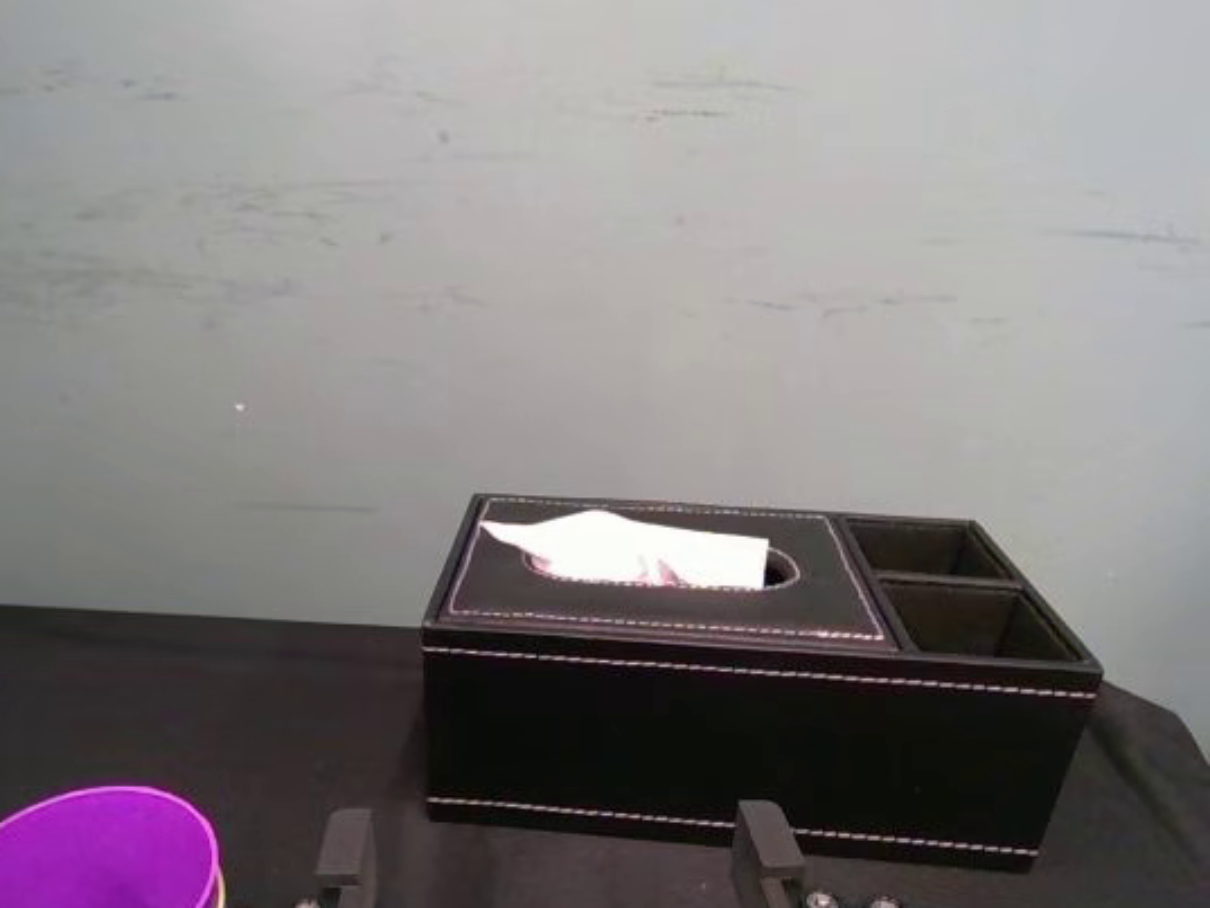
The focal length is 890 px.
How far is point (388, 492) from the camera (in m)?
0.753
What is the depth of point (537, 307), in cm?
67.3
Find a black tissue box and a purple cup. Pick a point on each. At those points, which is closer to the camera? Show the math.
Black tissue box: pixel (897, 692), depth: about 31.3 cm
Purple cup: pixel (70, 906), depth: about 23.5 cm
Compare the depths: 23.5 < 31.3
Closer to the camera: purple cup
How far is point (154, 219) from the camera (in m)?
0.678
